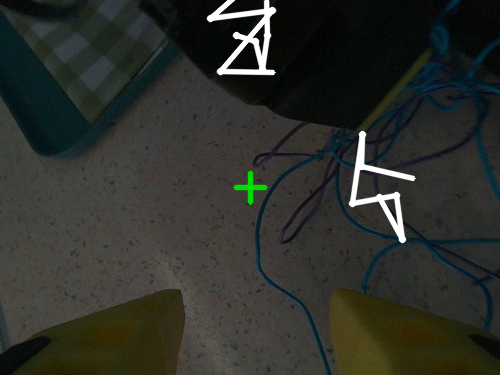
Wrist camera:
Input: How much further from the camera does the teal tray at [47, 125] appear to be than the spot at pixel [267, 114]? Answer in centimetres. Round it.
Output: 5 cm
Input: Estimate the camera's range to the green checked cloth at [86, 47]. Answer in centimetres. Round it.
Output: 24 cm
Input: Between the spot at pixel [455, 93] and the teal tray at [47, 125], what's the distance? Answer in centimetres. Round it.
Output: 28 cm
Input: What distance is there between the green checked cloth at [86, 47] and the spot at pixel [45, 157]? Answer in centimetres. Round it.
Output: 9 cm
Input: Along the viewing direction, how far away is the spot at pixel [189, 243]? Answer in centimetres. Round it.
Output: 18 cm
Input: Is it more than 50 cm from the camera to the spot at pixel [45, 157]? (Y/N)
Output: N
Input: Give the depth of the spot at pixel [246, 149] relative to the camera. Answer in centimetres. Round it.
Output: 19 cm
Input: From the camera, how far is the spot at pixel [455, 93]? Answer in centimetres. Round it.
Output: 16 cm
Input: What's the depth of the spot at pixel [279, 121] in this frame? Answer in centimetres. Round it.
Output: 18 cm
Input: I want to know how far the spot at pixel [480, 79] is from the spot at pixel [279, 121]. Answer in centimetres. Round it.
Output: 10 cm
